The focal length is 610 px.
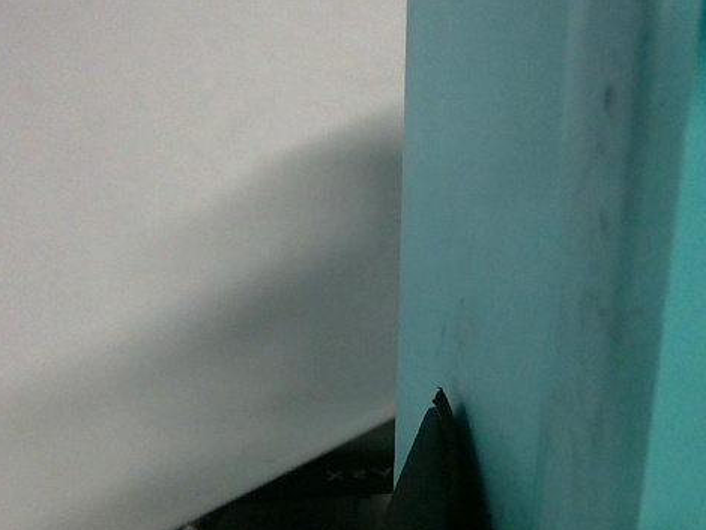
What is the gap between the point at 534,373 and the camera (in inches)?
2.53

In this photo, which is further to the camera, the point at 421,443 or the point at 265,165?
the point at 265,165

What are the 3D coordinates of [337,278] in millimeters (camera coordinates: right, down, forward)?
(-6, 6, 267)

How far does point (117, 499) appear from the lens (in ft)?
0.858

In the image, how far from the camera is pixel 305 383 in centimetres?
26.7

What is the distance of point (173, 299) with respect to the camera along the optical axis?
0.260m

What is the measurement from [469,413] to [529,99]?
0.149ft

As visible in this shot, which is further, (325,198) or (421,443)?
(325,198)

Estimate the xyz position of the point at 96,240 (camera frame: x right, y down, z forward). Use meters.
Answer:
(-0.103, -0.009, 0.256)

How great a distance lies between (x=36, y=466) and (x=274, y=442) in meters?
0.096

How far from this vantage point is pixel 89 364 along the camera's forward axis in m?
0.258

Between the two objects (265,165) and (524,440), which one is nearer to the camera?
(524,440)

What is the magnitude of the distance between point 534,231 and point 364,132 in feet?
0.671

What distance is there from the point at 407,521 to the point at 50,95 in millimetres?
241

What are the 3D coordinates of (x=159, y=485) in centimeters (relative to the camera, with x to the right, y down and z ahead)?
(-8.2, 9.5, 26.3)

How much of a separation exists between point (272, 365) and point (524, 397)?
8.20 inches

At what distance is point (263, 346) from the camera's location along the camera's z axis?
265 mm

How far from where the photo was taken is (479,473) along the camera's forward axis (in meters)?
0.079

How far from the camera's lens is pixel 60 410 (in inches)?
10.13

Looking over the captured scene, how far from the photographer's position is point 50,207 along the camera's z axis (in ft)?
0.835

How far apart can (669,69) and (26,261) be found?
260mm
